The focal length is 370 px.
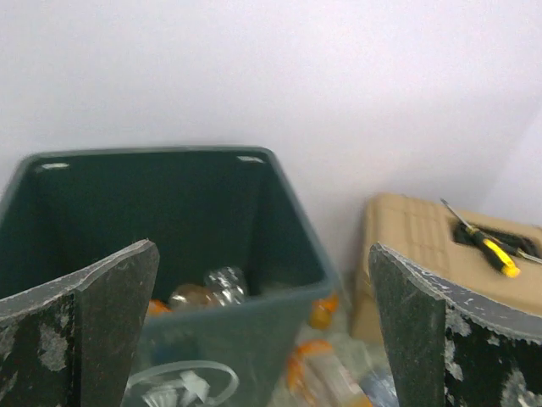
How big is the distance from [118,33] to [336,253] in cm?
57.6

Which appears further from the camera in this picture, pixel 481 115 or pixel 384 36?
pixel 481 115

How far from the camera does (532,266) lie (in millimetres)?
585

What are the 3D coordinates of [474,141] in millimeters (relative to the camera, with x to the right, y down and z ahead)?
(415, -127, 734)

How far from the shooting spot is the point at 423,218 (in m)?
0.659

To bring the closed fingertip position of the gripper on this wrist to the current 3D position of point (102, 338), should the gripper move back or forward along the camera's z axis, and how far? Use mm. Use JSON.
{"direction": "back", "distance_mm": 46}

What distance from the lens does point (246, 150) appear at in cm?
51.6

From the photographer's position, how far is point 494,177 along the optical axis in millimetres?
837

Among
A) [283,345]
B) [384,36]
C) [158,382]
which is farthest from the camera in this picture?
[384,36]

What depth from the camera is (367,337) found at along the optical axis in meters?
0.668

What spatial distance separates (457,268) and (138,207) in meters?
0.491

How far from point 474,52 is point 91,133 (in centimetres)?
60.3

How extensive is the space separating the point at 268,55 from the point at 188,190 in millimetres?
216

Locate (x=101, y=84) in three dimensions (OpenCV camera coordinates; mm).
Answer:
(-203, -142, 439)

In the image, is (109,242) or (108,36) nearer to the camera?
(108,36)

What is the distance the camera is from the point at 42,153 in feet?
1.493

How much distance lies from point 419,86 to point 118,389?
0.626m

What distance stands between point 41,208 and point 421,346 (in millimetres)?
487

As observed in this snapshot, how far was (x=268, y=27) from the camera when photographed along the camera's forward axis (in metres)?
0.468

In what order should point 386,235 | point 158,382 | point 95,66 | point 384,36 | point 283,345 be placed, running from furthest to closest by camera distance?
1. point 386,235
2. point 384,36
3. point 95,66
4. point 283,345
5. point 158,382

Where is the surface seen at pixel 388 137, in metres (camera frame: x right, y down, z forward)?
(0.209, -0.117, 0.649)

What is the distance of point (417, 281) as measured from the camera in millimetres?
99

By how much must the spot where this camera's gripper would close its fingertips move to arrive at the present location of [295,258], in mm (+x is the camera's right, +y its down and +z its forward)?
(31, 44, 270)

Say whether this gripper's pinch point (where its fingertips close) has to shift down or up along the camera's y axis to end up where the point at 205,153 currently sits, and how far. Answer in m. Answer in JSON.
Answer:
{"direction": "up", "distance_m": 0.086}

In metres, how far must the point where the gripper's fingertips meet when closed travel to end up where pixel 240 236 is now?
0.445

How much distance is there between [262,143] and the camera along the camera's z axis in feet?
1.867

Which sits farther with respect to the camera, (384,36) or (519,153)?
(519,153)
